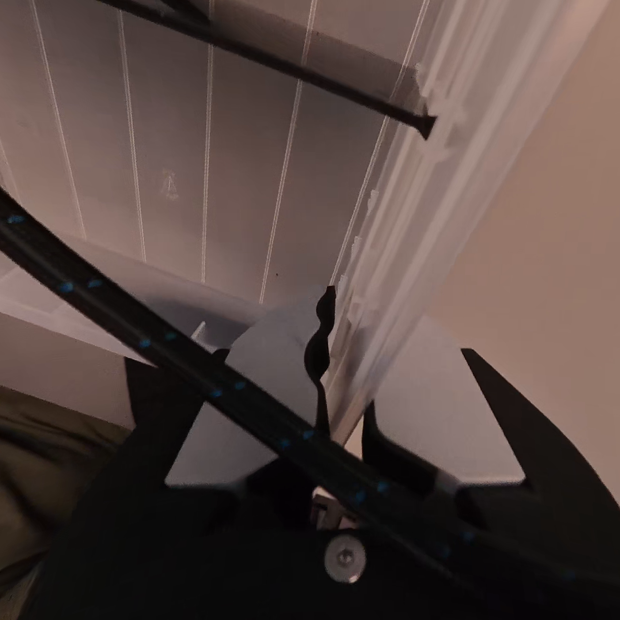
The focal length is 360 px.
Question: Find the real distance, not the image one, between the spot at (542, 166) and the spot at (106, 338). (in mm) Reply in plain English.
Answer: Just about 214 mm.

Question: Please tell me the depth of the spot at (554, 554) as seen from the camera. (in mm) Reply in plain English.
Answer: 49 mm from the camera.

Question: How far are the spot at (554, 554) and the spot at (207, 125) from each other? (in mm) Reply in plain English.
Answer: Roughly 173 mm.

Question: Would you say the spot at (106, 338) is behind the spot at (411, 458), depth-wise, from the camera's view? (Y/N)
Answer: Y

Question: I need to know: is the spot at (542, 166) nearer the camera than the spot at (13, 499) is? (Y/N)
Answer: Y

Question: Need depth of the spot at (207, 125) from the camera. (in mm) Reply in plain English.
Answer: It's roughly 155 mm from the lens.

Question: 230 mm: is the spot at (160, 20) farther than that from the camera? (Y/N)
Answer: N

